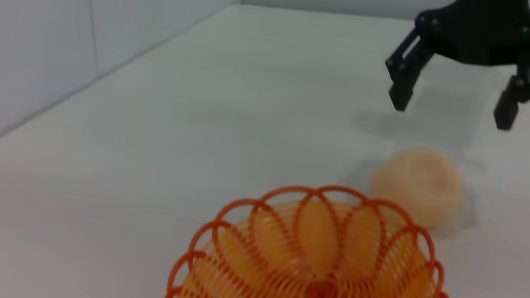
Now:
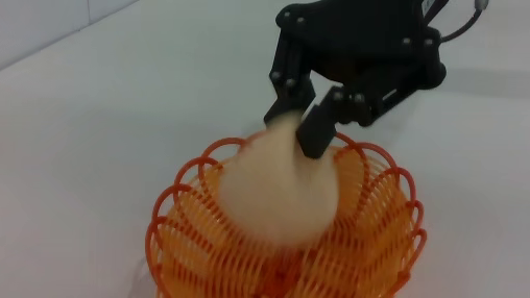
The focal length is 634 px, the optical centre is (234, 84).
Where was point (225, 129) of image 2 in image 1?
[237, 185]
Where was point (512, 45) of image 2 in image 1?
hidden
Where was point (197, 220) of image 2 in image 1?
[213, 287]
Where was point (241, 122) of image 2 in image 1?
[253, 177]
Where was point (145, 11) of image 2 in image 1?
[153, 64]
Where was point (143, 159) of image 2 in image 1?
[155, 221]
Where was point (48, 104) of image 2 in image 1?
[59, 165]
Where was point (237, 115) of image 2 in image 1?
[248, 169]
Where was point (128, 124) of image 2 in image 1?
[140, 183]
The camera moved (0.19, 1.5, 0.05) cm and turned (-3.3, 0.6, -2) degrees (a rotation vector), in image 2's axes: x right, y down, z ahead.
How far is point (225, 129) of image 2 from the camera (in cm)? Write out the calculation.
In image 1: (237, 185)
Lens distortion: small
Without the rotation = (237, 185) rotated by (3.3, -0.6, 2) degrees = (227, 148)
Disparity in y = 148 - 129 = 19 px
Pixels from centre = 148 - 84 = 64 px
Depth = (focal length * move down - pixels from centre * move ahead) / disparity = (634 * 1.5 - 64 * 0.05) / 19 = (951 - 3.2) / 19 = 947.8 / 19 = 49.9 cm
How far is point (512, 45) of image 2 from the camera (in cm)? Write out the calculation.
In image 1: hidden, so can't triangulate
Depth by eye ≈ 69.0 cm
